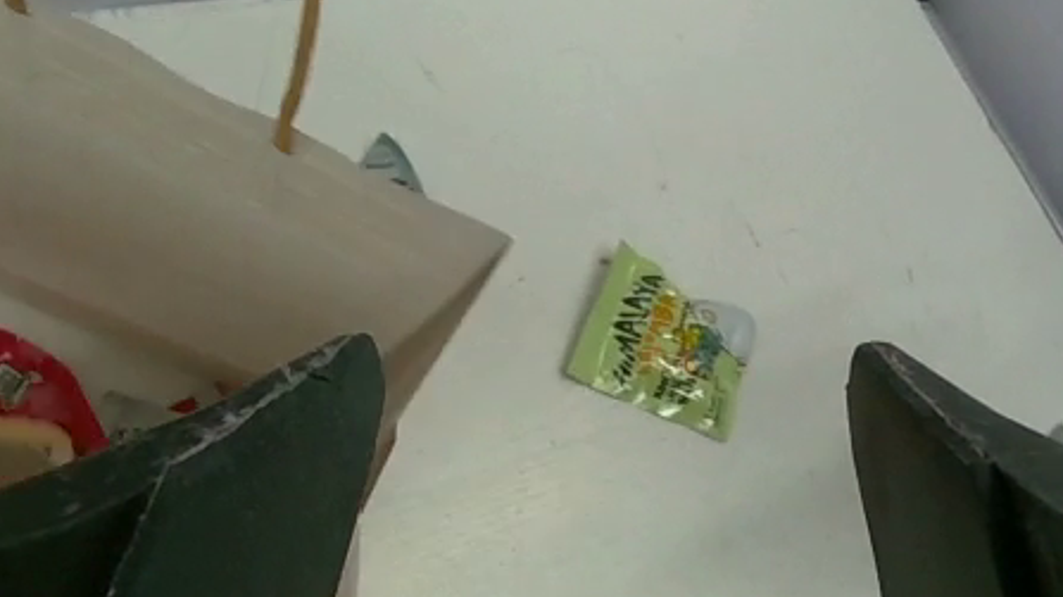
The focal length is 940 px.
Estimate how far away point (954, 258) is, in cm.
69.2
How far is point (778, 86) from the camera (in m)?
0.697
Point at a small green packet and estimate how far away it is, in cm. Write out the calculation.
Pixel: (664, 353)
Edge pixels: (593, 309), (742, 371)
Size in the image = sqrt((742 - 593)^2 + (371 - 309)^2) = 161 px
Actual size ≈ 10.0 cm
Depth = focal length * actual size / size in the image = 940 * 10.0 / 161 = 58.4 cm
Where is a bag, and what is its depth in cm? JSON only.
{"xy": [319, 246], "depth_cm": 26.1}
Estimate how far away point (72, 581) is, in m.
0.072
